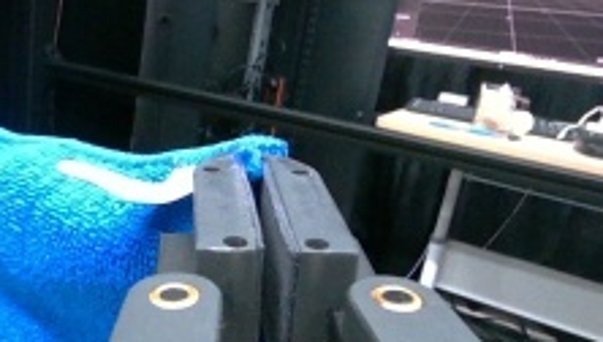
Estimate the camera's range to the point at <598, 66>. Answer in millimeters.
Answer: Maybe 1501 mm.
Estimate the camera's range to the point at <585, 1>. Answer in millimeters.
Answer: Maybe 1487 mm.
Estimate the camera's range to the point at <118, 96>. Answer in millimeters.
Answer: Maybe 1614 mm.
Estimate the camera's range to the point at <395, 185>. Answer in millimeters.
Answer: Maybe 2085 mm.
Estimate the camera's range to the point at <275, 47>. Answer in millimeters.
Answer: Maybe 2124 mm.
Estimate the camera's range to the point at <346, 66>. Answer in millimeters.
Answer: Maybe 1772 mm.
